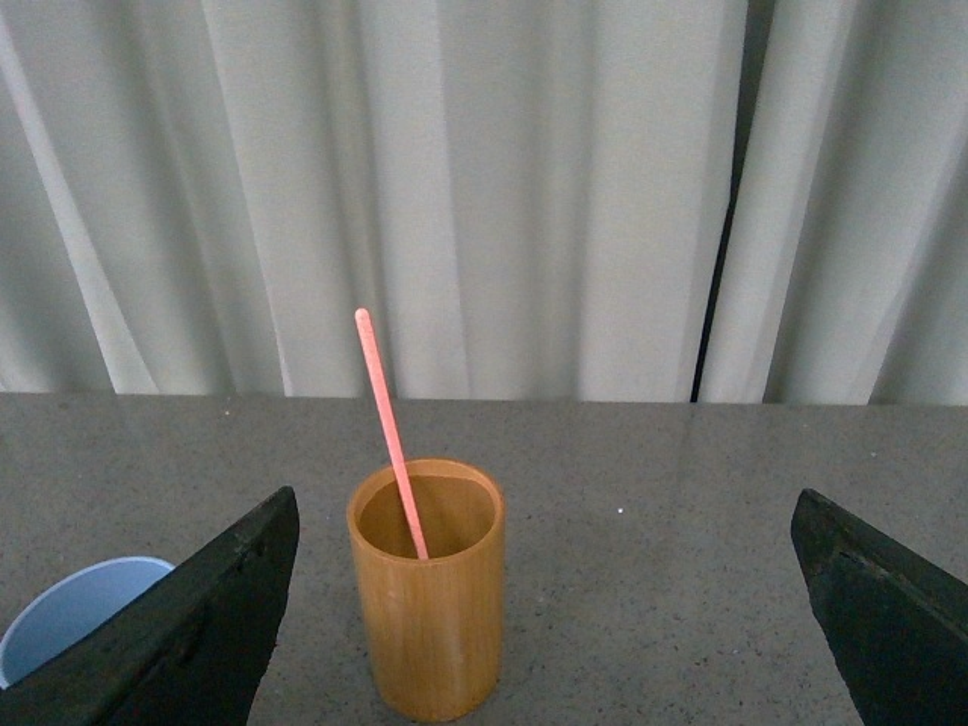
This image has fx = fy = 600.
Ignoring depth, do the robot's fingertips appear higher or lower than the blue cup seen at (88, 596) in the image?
higher
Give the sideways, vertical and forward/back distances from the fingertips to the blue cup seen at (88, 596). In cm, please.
left: 21.1 cm, then down: 18.2 cm, then forward: 12.9 cm
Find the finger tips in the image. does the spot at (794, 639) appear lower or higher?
lower
